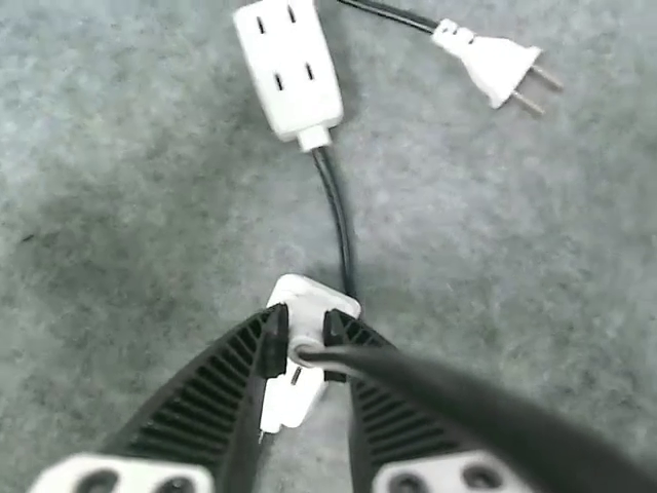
### Measure the white plug located at (x=308, y=300) to the spot at (x=269, y=287), straight line. Give it in inches. Leave out the unit.
1.4

### is the spot at (x=527, y=80) nearer to camera compared to the white plug located at (x=308, y=300)
(Y/N)
N

### How far back from the lens is the spot at (x=269, y=287), in inches? Leave out the unit.
7.3

### Distance of the spot at (x=20, y=184) from the lens, in inches? Leave out the unit.
7.6

